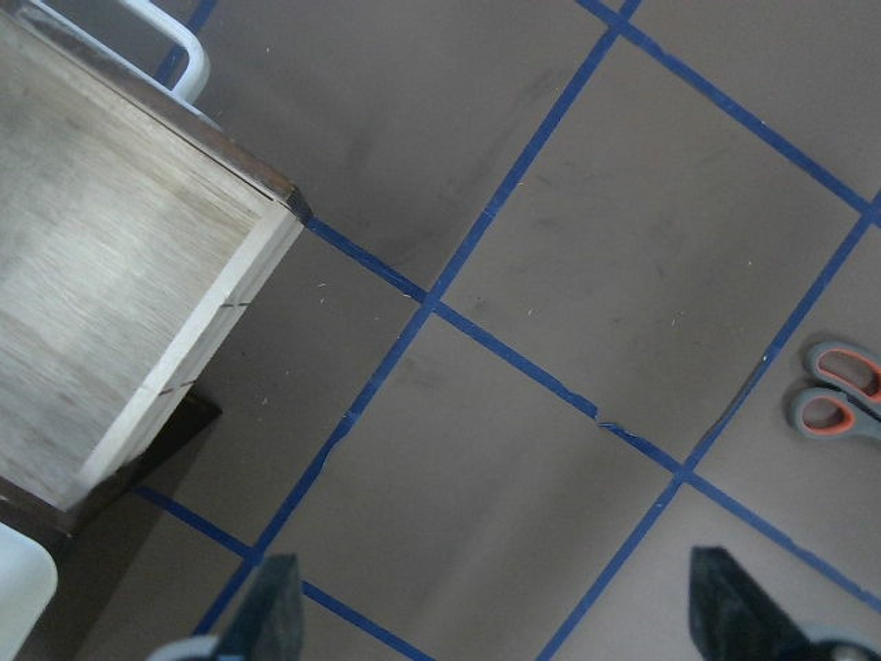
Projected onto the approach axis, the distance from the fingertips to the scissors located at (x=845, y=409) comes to 33cm.
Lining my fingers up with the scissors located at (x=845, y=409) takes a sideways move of 29cm right.
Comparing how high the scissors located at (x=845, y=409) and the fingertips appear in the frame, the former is higher.
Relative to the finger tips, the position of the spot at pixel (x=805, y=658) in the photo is lower.
